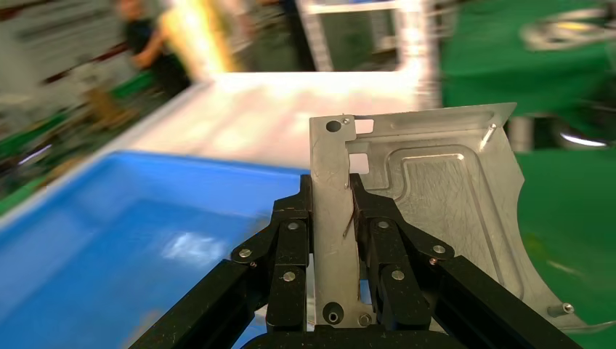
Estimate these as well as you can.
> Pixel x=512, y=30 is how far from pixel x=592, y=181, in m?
0.934 m
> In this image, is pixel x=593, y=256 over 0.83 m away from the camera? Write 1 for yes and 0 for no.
0
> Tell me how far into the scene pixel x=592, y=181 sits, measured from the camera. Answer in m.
0.605 m
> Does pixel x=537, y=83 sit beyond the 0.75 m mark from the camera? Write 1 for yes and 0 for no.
1
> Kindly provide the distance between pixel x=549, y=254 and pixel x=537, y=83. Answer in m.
0.905 m
